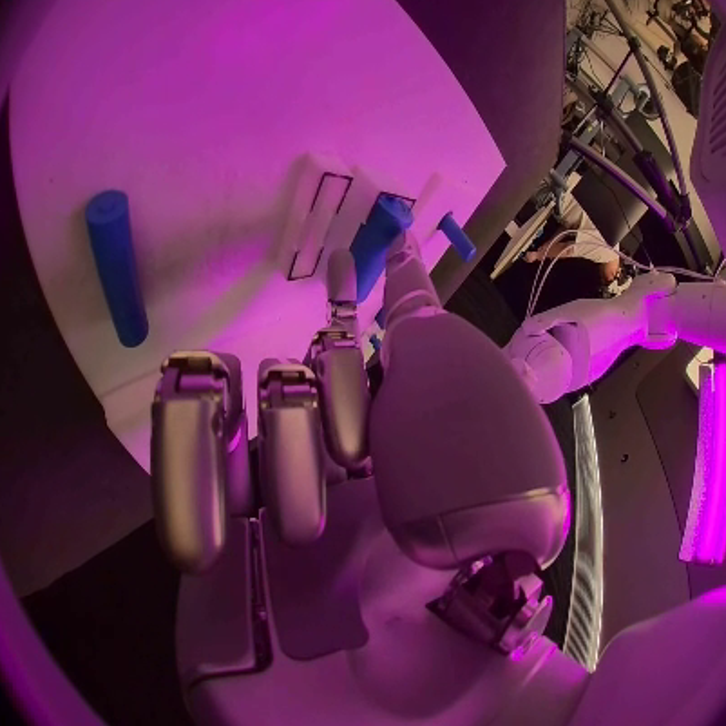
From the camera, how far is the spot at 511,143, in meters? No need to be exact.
It's about 0.20 meters away.

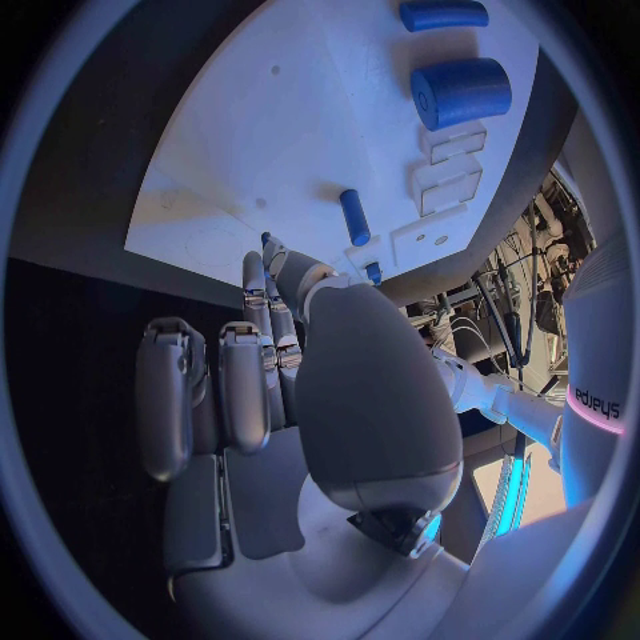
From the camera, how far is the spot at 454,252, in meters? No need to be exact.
It's about 0.29 meters away.

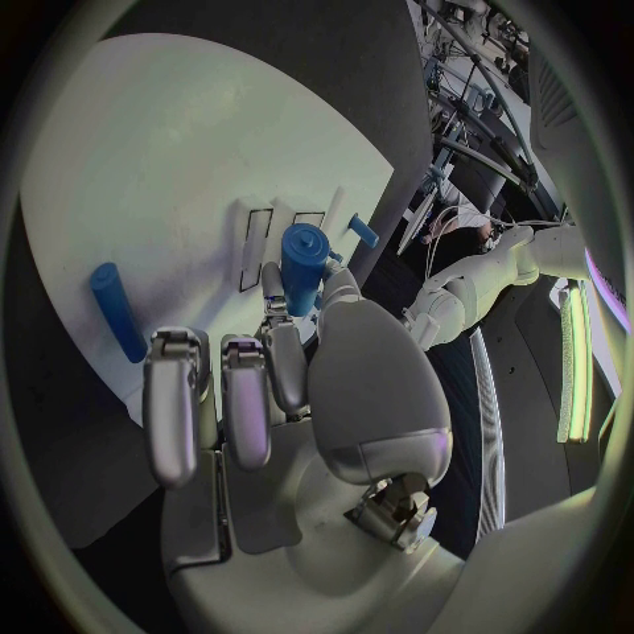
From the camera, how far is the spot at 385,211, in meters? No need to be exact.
It's about 0.35 meters away.

